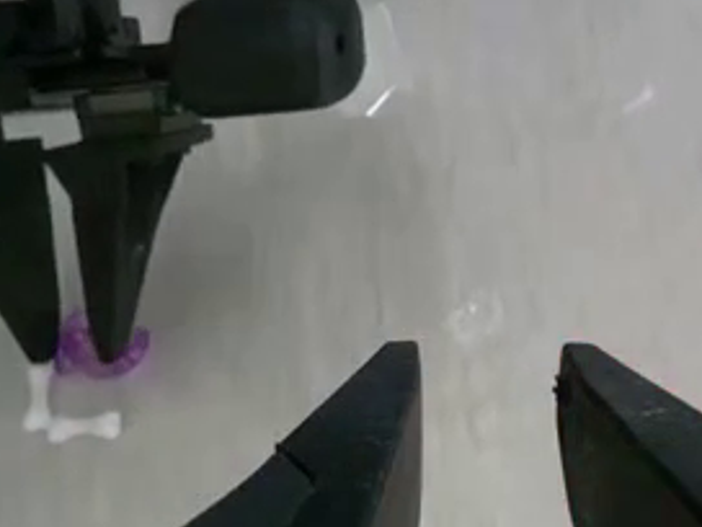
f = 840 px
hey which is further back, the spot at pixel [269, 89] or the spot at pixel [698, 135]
the spot at pixel [698, 135]
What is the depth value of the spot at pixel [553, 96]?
28.9 centimetres
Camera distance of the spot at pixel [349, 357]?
27.0 centimetres
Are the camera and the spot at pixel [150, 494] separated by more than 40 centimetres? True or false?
false
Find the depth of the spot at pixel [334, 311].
27.9 centimetres
